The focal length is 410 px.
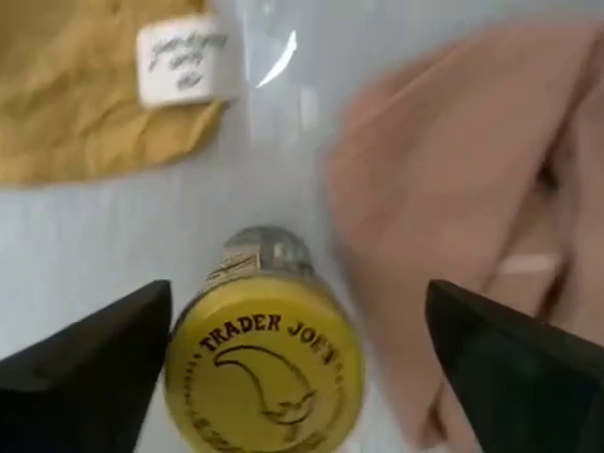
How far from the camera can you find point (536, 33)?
0.17m

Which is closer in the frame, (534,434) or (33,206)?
(534,434)

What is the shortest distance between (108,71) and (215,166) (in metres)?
0.06

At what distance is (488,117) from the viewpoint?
175mm

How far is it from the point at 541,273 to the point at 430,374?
0.204 feet

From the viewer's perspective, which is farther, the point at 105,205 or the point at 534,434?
the point at 105,205

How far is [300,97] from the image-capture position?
19.1 cm

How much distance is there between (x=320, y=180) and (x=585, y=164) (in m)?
0.11

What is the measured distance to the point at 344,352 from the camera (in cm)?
9.0

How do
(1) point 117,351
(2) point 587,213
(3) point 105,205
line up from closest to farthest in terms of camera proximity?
(1) point 117,351 < (2) point 587,213 < (3) point 105,205

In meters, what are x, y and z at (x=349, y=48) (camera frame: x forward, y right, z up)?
(0.190, 0.021, 0.082)

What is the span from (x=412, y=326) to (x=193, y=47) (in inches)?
6.06

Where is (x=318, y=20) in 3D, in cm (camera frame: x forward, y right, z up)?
(18.7, 0.7, 9.4)

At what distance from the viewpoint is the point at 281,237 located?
0.585ft

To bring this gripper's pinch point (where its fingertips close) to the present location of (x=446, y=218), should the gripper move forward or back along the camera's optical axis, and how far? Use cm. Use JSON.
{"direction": "forward", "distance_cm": 6.8}

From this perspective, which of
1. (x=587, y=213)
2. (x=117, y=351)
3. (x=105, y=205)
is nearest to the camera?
(x=117, y=351)

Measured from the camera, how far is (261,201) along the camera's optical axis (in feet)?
0.64

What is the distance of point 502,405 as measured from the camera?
0.08 m

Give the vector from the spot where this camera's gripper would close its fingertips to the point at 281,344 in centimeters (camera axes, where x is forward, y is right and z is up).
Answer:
(-2.2, -0.5, -0.5)

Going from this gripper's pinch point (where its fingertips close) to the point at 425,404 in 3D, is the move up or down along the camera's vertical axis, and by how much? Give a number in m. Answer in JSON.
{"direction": "down", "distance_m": 0.058}

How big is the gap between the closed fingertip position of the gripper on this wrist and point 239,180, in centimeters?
9.8

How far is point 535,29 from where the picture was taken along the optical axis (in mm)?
172

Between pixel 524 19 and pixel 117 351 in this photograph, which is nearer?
pixel 117 351

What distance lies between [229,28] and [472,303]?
0.16 metres

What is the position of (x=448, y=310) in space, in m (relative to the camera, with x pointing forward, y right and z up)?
(0.096, 0.033, -0.019)

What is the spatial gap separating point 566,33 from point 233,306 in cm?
17.2

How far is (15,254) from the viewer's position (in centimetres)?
18.9
